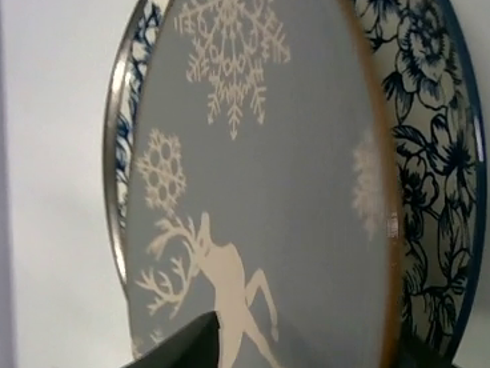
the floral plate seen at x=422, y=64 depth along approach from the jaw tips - 0.046 meters
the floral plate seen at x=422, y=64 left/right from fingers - right by 0.034 meters
